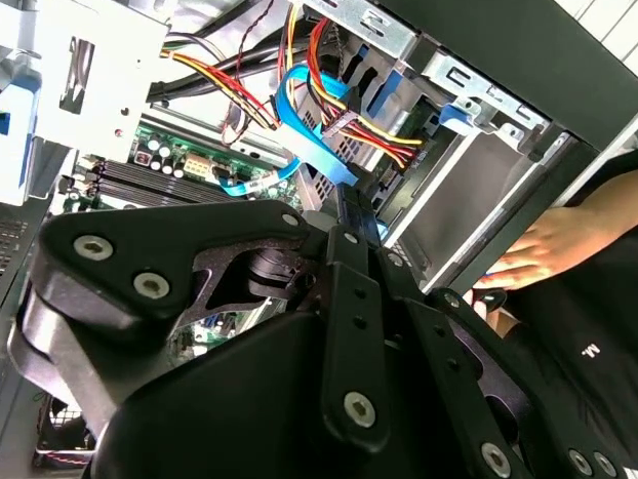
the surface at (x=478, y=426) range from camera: 0.072 meters.
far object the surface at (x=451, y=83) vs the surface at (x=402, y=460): The surface at (x=451, y=83).
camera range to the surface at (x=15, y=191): 0.170 meters.
